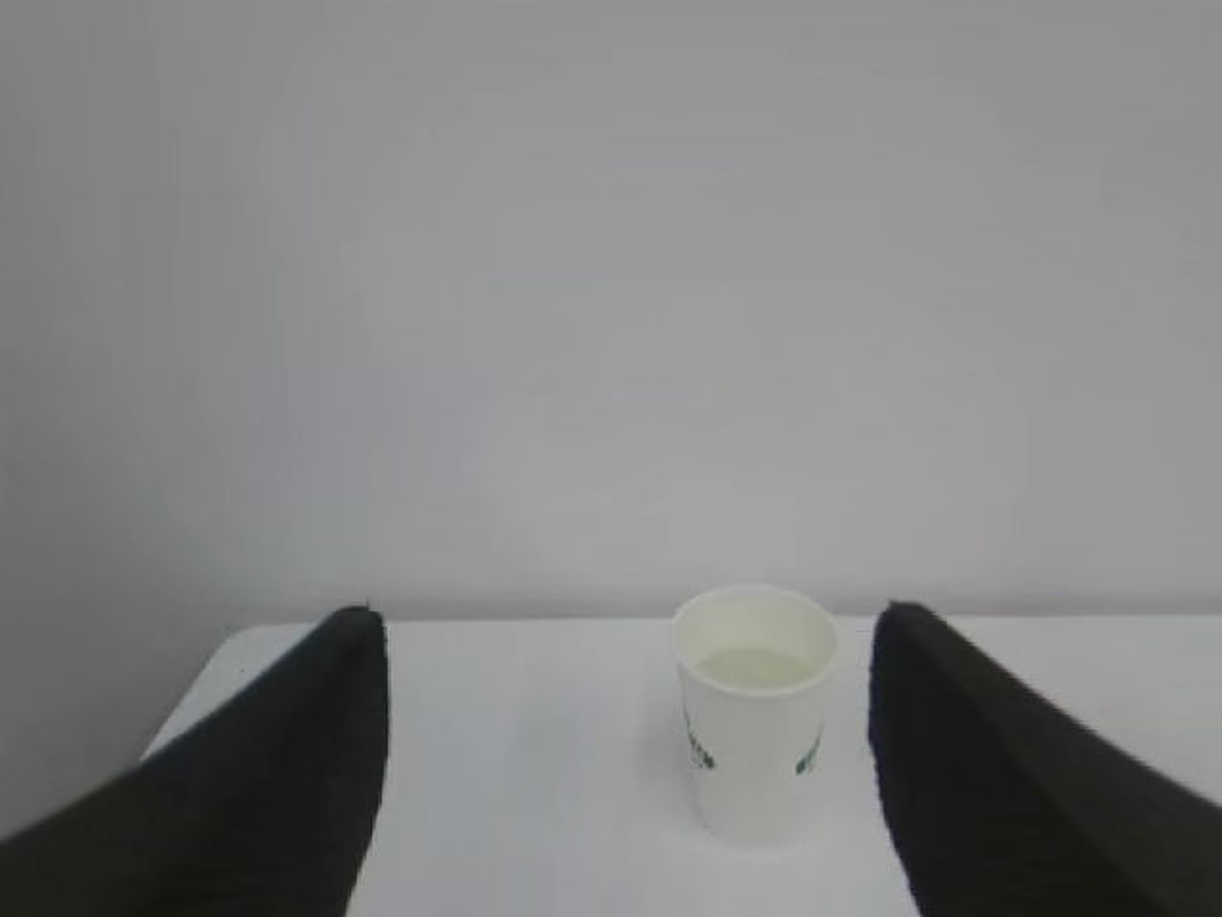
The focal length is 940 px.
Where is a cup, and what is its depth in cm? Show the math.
Pixel: (753, 648)
Edge pixels: (755, 585), (755, 845)
Span in pixels = 845 − 585 = 260 px
Physical span ≈ 13.1 cm
Depth = focal length × physical span ÷ span in pixels = 940 × 13.1 ÷ 260 = 47.4 cm
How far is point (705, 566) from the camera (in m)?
0.687
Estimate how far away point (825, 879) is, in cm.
46.9
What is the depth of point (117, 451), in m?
0.652
